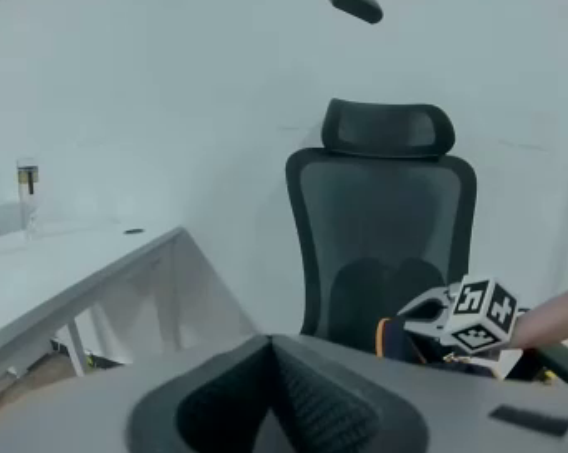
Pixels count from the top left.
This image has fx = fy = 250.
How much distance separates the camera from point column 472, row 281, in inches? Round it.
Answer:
approx. 12 inches
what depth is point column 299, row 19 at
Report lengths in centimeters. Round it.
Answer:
approx. 62 centimeters
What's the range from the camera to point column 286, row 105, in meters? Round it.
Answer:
approx. 0.69 meters
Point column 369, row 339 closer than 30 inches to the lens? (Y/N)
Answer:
Y
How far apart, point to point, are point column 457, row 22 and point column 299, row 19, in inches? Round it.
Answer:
approx. 21 inches
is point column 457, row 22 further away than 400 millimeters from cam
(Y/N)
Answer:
Y
